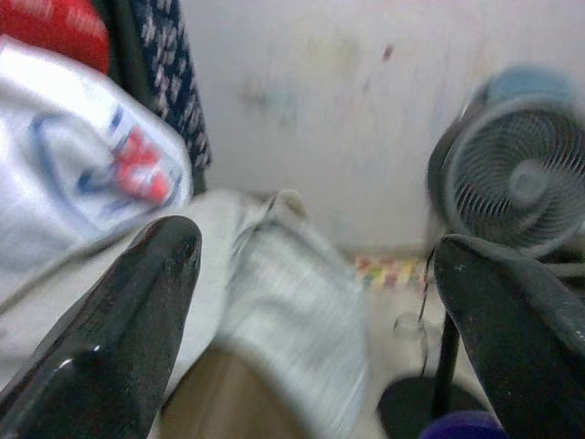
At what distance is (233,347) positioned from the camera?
0.719 feet

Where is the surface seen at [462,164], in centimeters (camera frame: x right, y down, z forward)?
(25.8, -8.7, 57.1)

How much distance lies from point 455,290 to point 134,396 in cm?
7.5

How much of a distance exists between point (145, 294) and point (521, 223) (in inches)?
26.27

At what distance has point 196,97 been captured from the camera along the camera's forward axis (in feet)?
3.881

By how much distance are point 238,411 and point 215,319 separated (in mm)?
48

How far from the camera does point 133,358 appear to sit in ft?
0.207

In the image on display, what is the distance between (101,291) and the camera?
0.066 metres

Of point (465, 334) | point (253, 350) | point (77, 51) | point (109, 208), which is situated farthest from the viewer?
point (77, 51)

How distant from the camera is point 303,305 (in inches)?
10.42

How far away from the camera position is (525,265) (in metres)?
0.074

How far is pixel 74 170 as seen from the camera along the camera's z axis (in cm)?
25.9

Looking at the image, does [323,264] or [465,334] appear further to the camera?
[323,264]

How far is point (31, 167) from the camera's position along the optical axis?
236 mm

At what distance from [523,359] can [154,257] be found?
7.2cm

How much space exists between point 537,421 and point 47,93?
1.022ft

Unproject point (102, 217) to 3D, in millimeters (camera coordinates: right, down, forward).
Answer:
(-139, -2, 269)

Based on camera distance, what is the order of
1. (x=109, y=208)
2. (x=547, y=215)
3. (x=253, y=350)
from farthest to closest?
(x=547, y=215), (x=109, y=208), (x=253, y=350)

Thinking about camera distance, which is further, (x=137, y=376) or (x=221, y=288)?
(x=221, y=288)

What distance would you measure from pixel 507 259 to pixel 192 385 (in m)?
0.171

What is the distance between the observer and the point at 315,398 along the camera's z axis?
0.801 ft

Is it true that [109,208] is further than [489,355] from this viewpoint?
Yes

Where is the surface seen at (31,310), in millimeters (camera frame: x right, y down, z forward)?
(-119, 41, 168)
